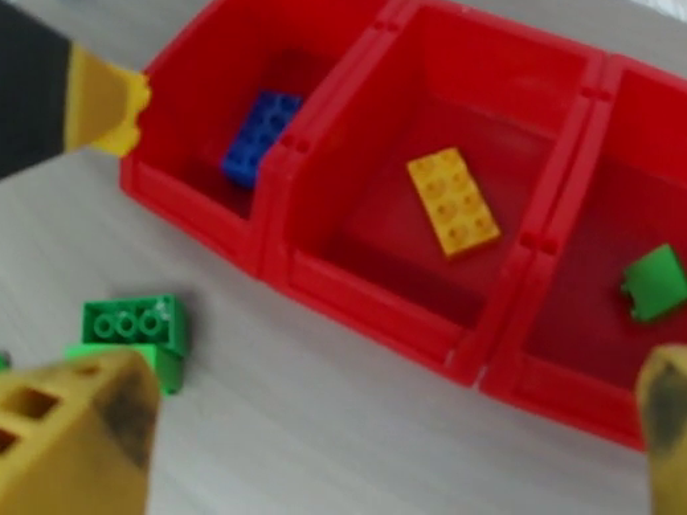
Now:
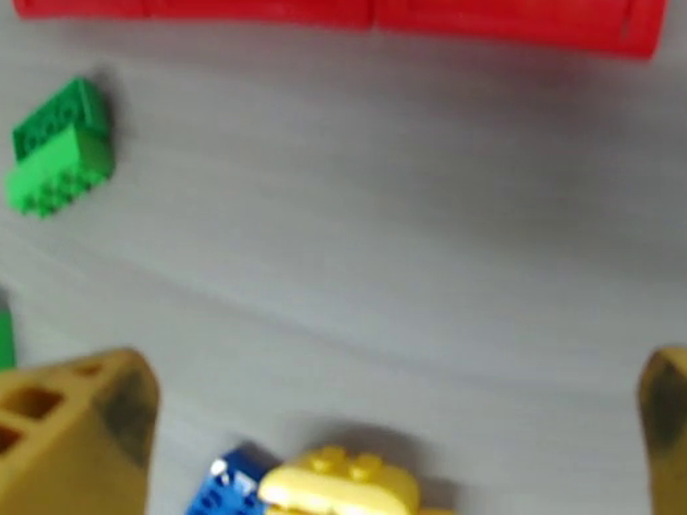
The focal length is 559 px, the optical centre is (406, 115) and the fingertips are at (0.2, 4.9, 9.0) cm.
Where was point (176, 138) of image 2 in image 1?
[252, 394]
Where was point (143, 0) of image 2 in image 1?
[261, 265]
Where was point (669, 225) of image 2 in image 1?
out of view
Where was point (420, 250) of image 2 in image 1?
out of view
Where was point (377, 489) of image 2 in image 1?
out of view
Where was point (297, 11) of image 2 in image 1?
[410, 347]
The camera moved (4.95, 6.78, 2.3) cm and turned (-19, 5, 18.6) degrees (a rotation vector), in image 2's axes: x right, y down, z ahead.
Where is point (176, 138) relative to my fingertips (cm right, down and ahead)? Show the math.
In image 1: (252, 394)
Lens distortion: too large to triangulate
Estimated depth ≈ 26.7 cm
Right of the camera ≈ -11.7 cm
Down from the camera ≈ 1.1 cm
Offset = (right, down, depth) − fingertips = (-11.7, 1.1, 26.7) − (0.2, 4.9, 9.0) = (-11.9, -3.8, 17.7) cm
Between the fingers? no
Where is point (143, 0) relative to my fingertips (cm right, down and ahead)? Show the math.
In image 1: (261, 265)
Lens distortion: too large to triangulate
Estimated depth ≈ 25.3 cm
Right of the camera ≈ -13.3 cm
Down from the camera ≈ -5.8 cm
Offset = (right, down, depth) − fingertips = (-13.3, -5.8, 25.3) − (0.2, 4.9, 9.0) = (-13.5, -10.7, 16.3) cm
Between the fingers? no
